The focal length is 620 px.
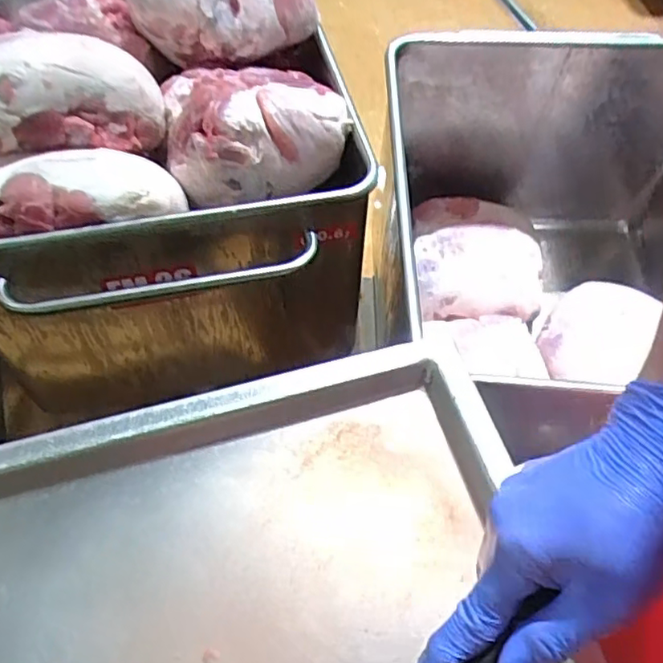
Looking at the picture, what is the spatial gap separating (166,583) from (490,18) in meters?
2.363

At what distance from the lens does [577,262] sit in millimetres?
1491

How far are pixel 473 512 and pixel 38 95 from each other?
714mm

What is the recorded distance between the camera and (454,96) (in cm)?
116.4

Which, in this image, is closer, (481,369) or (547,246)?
(481,369)

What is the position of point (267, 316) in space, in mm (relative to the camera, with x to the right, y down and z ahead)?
(-115, -27, 1113)

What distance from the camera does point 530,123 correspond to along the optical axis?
123.6 centimetres

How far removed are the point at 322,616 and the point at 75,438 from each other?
0.257 meters

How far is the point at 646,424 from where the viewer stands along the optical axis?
306 mm

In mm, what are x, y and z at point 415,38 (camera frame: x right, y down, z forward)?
(143, -500, 1053)

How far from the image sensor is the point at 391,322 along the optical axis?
3.431ft

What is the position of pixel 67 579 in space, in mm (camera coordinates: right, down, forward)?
(-212, 200, 498)

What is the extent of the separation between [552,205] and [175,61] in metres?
0.866

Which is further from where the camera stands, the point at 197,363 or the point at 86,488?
the point at 197,363

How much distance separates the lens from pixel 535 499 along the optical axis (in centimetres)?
31.1

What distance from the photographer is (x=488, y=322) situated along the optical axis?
1199 mm

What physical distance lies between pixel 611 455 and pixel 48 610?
434mm

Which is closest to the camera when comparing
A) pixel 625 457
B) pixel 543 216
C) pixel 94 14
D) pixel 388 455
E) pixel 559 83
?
pixel 625 457

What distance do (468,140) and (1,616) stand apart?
44.78 inches

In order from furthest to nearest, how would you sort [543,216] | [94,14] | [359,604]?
[543,216], [94,14], [359,604]

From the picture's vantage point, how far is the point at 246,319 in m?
1.084

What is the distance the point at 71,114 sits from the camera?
32.17 inches
